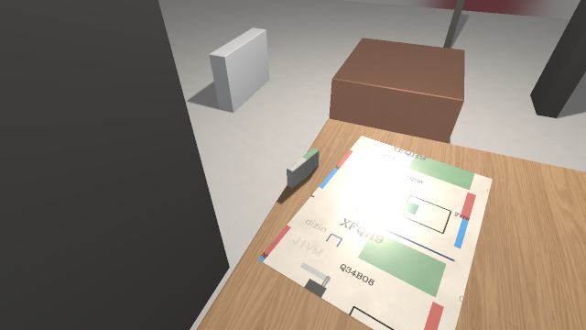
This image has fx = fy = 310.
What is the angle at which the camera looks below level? 40 deg
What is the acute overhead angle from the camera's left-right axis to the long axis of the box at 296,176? 50 deg
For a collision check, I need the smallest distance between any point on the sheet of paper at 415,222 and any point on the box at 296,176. 2.2cm
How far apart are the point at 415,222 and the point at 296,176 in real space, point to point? 17.0cm
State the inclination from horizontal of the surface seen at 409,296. 0 deg
